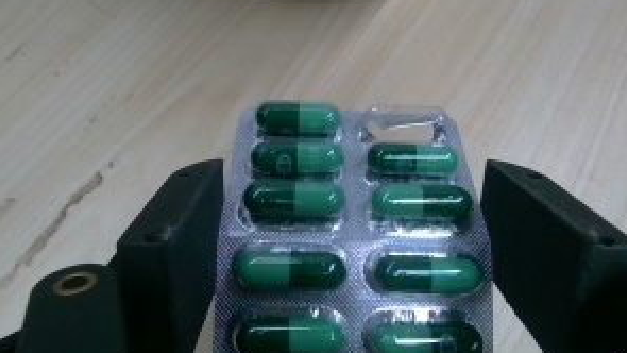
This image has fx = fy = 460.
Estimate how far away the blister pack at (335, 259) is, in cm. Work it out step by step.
Physical size ≈ 4.8 cm
Edges: (219, 259), (489, 259)
Apparent size = 489 - 219 = 270 px
Depth = focal length × physical size / apparent size = 460 × 4.8 / 270 = 8.2 cm
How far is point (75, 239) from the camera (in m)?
0.19
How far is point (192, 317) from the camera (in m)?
0.07
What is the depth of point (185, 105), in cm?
21.8
